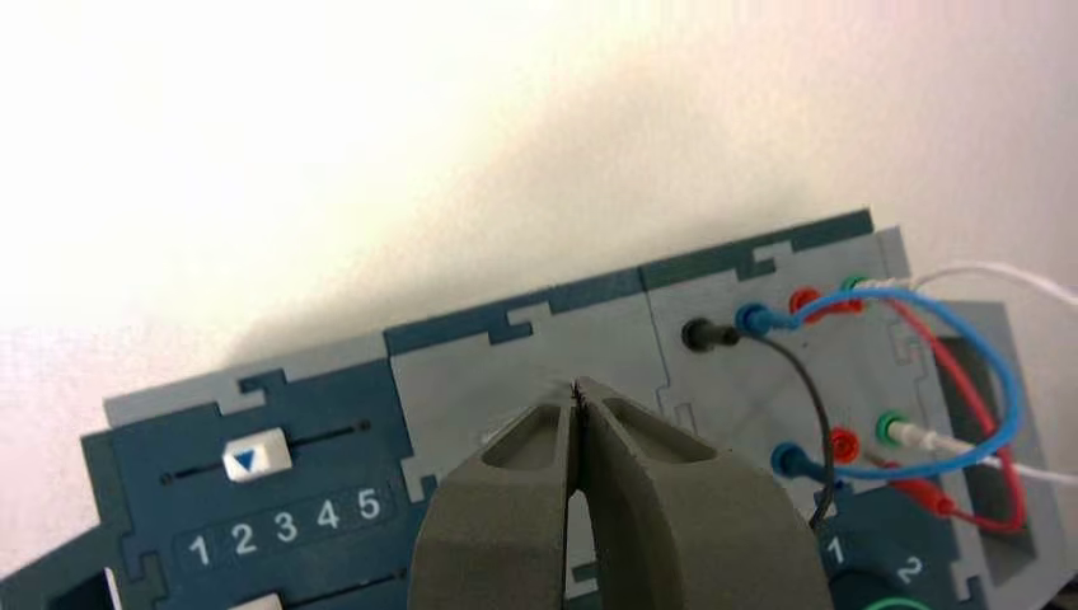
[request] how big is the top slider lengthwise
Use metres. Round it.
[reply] ~0.02 m
